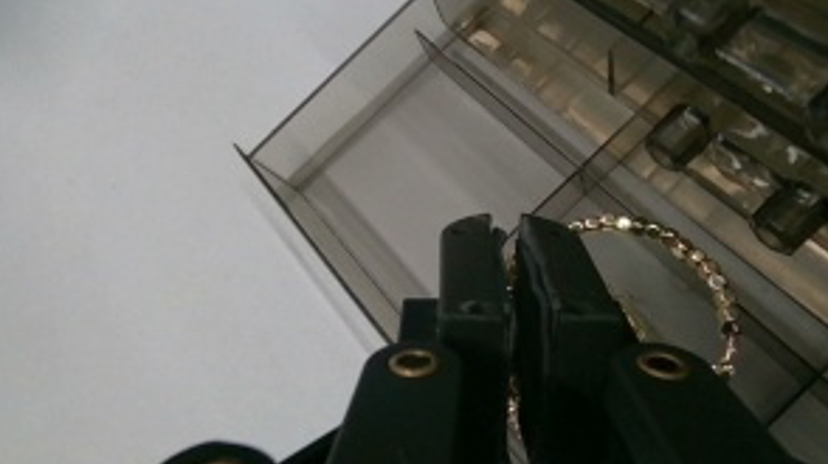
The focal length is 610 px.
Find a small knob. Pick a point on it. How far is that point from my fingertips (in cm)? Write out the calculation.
Where the fingertips would meet: at (489, 266), depth ~ 11.2 cm
Small knob: at (795, 212), depth ~ 10.6 cm
Forward = object depth - fingertip depth = 10.6 - 11.2 = -0.6 cm
Right of the fingertips ~ 5.3 cm
Down from the fingertips ~ -1.0 cm
Straight-line distance = sqrt(forward**2 + right**2 + down**2) = sqrt((-0.6)**2 + 5.3**2 + (-1.0)**2) = 5.4 cm
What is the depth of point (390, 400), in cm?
6.1
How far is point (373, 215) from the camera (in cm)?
19.4
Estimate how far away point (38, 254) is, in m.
0.233
